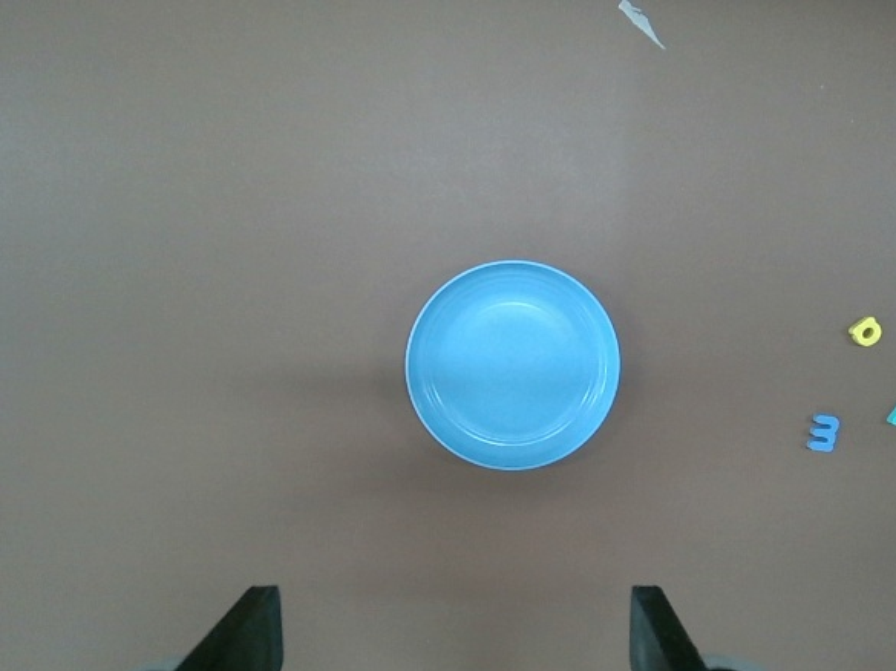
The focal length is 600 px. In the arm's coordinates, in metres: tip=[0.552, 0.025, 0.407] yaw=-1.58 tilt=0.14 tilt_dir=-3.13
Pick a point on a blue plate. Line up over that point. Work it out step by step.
Blue plate: at (512, 356)
Going straight down, the gripper lands at: (481, 342)
Gap right in the picture ~ 0.028 m
Gap up in the picture ~ -0.014 m
Picture right, in the arm's axes = (cos(yaw), sin(yaw)) = (cos(-1.58), sin(-1.58)) = (-0.009, -1.000)
Picture up, in the arm's axes = (-sin(yaw), cos(yaw)) = (1.000, -0.009)
Move = gap right * picture right + gap up * picture up = 0.028 * (-0.009, -1.000) + (-0.014) * (1.000, -0.009) = (-0.014, -0.028) m
Target = tip + move = (0.552, 0.025) + (-0.014, -0.028) = (0.538, -0.003) m
Distance to move = sqrt((-0.014)**2 + (-0.028)**2) = 0.031 m
Lined up to begin with (within 0.02 m)? 0.031 >= 0.02, so no
